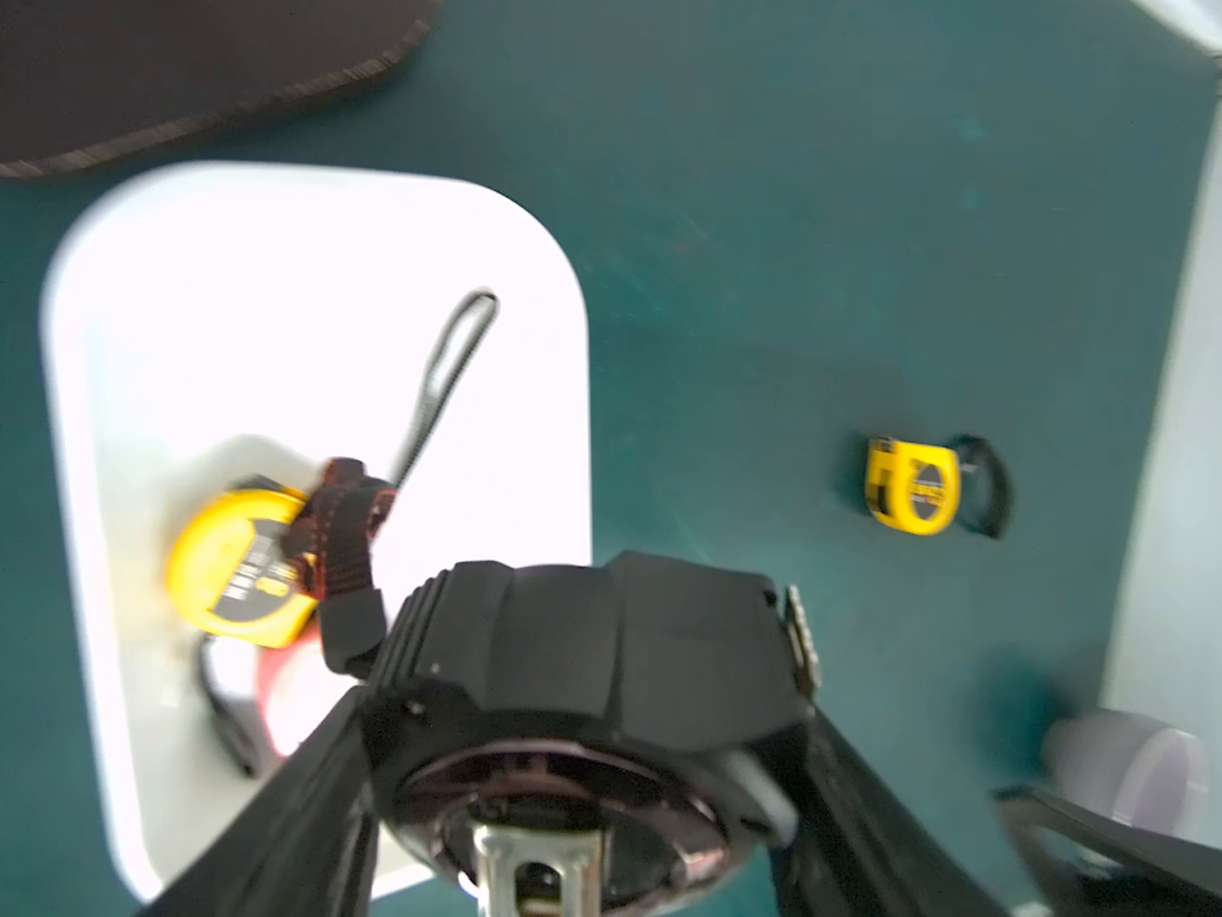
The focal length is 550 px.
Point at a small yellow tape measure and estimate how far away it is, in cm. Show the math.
Position in the image: (914, 473)
Endpoints: (936, 533), (940, 446)
Size in pixels = sqrt((940 - 936)**2 + (533 - 446)**2) = 87 px
Physical size ~ 5.2 cm
Depth = focal length * physical size / size in pixels = 550 * 5.2 / 87 = 32.9 cm
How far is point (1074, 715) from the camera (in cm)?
48.1
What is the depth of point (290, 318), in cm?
23.0
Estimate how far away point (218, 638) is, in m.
0.232
